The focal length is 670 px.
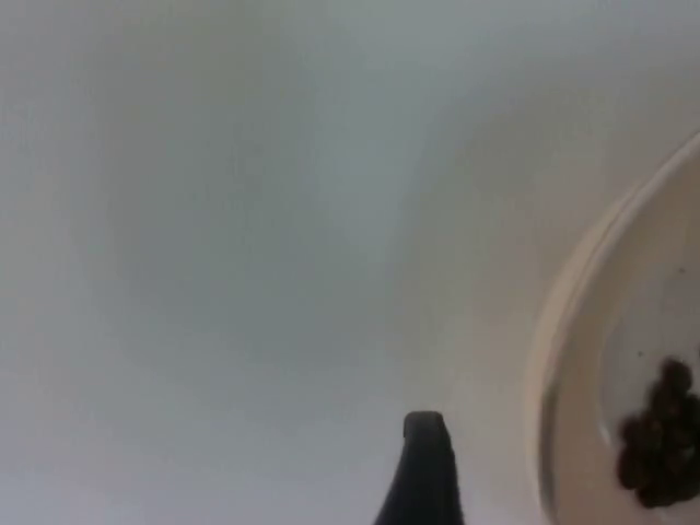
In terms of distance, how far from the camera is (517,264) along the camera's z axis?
199 mm

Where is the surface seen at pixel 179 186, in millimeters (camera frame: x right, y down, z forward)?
(-49, -25, 191)

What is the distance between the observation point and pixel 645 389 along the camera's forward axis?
0.657 feet

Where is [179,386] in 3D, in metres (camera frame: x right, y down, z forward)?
(-0.050, 0.032, 0.194)

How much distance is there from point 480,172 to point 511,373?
0.061 metres

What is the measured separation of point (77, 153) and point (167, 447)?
0.087m

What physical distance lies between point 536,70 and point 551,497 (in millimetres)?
124

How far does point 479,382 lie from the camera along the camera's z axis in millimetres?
201

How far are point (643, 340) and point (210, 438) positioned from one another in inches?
5.13

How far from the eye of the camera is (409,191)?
0.196 m

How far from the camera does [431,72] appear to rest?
7.63 inches

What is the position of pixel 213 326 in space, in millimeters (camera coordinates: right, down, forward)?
(-41, 15, 194)

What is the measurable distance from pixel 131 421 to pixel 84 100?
0.091 meters

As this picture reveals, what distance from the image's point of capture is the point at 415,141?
0.639ft

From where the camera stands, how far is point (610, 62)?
0.197 metres

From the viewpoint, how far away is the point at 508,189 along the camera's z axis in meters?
0.198

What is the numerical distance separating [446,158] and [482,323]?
1.97 inches

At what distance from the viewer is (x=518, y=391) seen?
7.92 inches
